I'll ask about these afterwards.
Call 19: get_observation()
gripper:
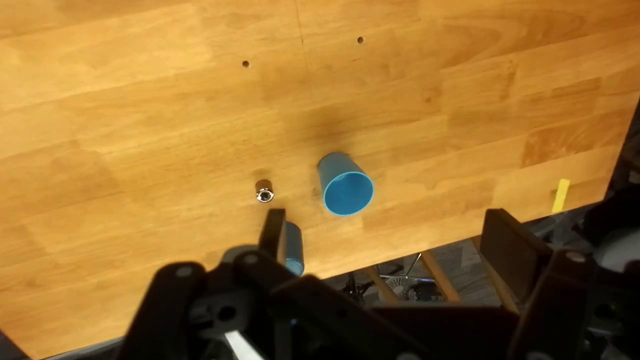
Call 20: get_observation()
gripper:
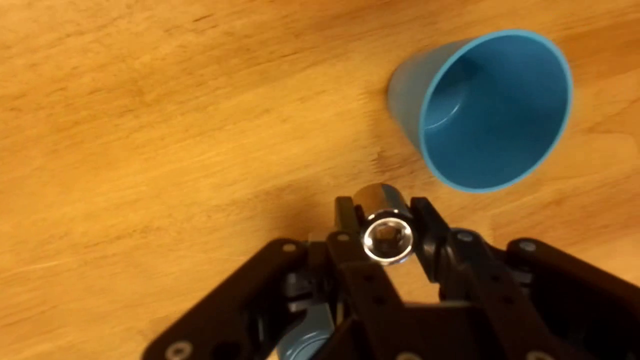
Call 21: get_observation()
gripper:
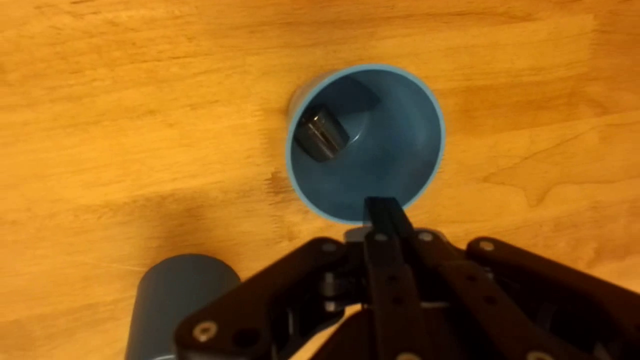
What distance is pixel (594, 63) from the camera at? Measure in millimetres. 268 mm
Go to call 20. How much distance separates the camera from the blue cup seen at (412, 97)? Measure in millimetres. 182 mm
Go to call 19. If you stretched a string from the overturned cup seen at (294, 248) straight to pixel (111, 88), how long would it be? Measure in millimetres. 352 mm
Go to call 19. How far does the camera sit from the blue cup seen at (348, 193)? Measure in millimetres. 584 mm
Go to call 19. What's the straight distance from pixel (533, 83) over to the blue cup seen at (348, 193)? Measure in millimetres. 350 mm
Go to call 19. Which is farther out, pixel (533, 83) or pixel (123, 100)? pixel (533, 83)
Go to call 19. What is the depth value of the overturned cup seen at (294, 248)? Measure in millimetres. 615 mm
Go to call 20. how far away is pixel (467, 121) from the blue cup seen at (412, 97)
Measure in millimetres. 76 mm
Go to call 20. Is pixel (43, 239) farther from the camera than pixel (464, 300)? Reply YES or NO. YES
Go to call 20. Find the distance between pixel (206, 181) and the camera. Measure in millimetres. 251 mm
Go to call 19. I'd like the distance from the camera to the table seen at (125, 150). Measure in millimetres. 510 mm
